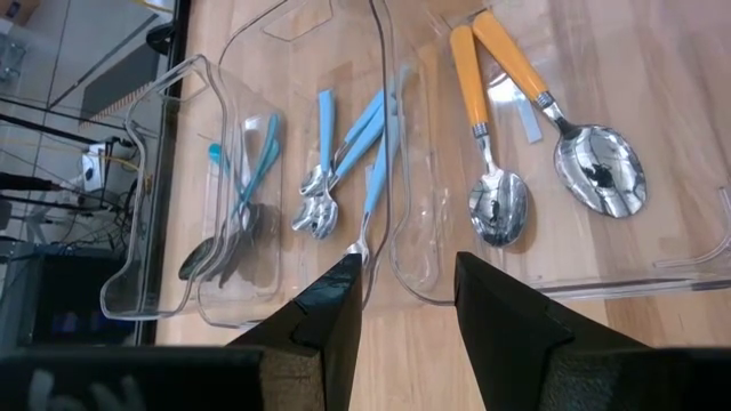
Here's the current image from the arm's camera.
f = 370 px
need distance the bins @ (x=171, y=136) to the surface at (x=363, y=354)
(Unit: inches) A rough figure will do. Estimated: 19 inches.
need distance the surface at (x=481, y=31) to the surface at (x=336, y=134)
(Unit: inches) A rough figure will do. Estimated: 7 inches.
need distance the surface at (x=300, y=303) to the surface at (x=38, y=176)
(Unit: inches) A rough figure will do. Estimated: 158 inches.
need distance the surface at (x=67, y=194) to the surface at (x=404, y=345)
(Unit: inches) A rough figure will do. Estimated: 142 inches.
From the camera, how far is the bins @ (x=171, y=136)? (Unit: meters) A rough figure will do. About 0.59 meters from the camera.
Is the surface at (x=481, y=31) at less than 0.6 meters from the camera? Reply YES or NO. YES.
